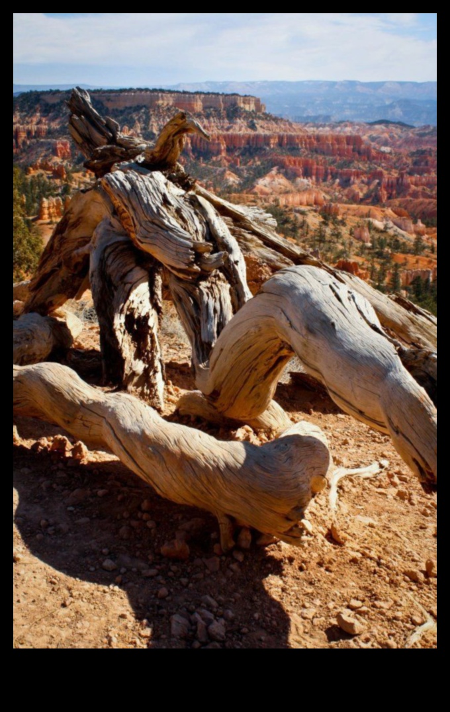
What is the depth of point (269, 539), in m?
3.080
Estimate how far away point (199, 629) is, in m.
2.459
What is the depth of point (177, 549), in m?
2.906
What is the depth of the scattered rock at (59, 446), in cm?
375.2
